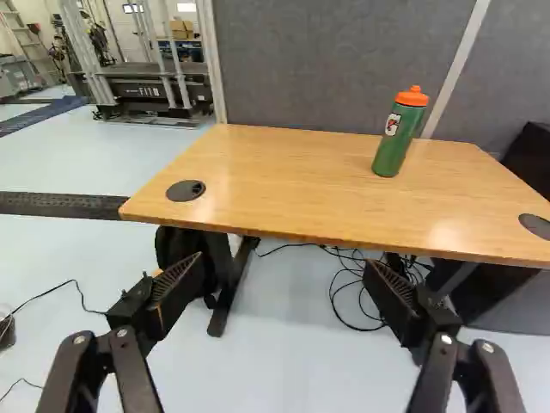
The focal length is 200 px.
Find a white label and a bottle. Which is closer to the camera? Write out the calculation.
White label: at (392, 124), depth: about 49.8 cm
Bottle: at (411, 102), depth: about 45.1 cm
Comparison: 45.1 < 49.8
Answer: bottle
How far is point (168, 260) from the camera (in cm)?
85.9
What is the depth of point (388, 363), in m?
0.85
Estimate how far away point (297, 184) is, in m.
0.54
